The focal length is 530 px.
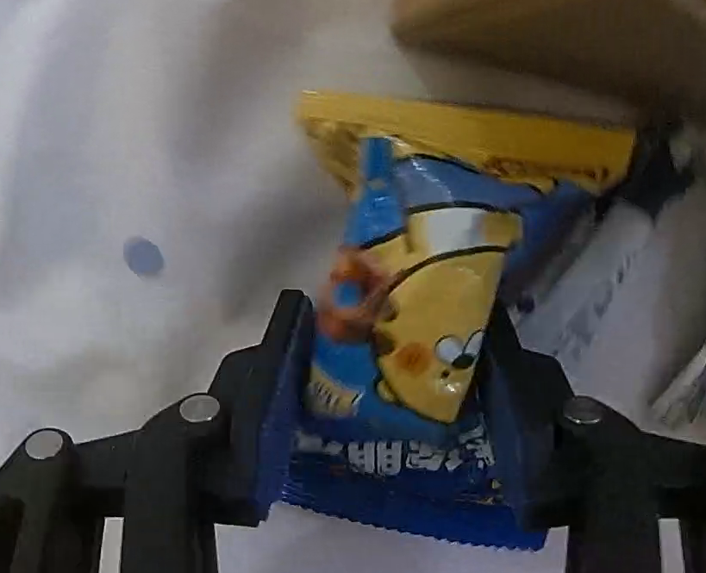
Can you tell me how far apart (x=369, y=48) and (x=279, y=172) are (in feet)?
0.12

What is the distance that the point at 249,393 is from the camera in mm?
88

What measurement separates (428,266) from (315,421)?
0.04 metres

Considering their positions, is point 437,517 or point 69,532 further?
point 437,517

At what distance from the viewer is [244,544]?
0.13 metres

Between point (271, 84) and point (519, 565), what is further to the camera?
point (519, 565)

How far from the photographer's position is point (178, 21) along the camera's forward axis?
104 mm

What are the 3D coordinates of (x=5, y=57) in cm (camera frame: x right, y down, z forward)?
(-8.3, -4.8, 9.6)

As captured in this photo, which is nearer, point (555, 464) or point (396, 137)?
point (555, 464)

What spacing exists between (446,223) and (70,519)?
0.08m

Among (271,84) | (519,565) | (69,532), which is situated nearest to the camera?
(69,532)

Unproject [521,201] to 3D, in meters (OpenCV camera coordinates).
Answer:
(0.030, -0.015, 0.091)

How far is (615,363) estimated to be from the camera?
140 millimetres

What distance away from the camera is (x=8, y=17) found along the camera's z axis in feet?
0.31

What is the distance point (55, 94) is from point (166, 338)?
6.1 centimetres

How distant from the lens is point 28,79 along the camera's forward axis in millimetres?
99

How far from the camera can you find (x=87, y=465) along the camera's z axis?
76 millimetres

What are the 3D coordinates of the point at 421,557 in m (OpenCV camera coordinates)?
(0.018, 0.078, 0.135)

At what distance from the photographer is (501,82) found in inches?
4.83

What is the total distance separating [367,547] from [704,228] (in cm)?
13.8

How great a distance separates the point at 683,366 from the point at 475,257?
107mm

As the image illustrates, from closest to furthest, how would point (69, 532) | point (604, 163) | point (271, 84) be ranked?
point (69, 532)
point (604, 163)
point (271, 84)

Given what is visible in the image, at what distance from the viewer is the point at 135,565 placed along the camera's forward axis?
0.06m
